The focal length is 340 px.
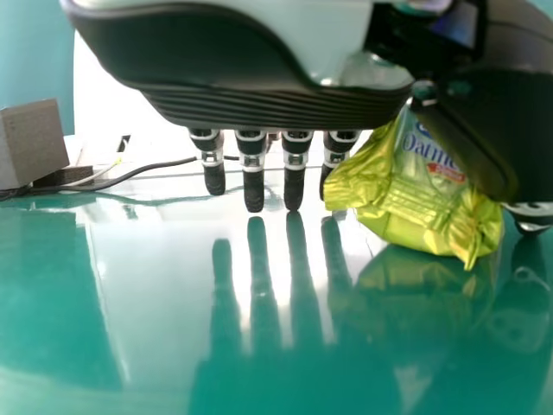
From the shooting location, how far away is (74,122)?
1.635 ft

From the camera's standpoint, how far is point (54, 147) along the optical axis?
37.6cm

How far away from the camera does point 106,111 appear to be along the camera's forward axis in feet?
1.63

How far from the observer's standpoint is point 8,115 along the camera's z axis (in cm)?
30.2

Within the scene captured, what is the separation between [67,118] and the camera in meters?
0.50

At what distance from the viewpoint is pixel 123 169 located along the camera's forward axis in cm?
42.7
